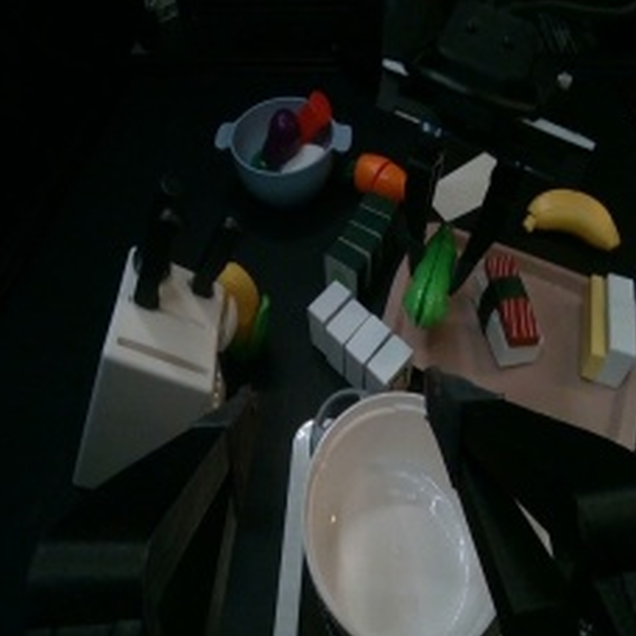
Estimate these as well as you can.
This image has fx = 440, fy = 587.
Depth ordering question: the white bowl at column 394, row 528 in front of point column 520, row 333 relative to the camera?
yes
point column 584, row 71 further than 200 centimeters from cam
no
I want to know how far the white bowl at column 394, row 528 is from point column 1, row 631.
around 27.9 centimeters
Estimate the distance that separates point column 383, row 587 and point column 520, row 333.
around 19.6 centimeters
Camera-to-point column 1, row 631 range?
around 30.7 centimeters
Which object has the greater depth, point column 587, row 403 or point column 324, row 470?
point column 587, row 403
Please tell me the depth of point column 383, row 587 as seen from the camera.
around 26.4 centimeters
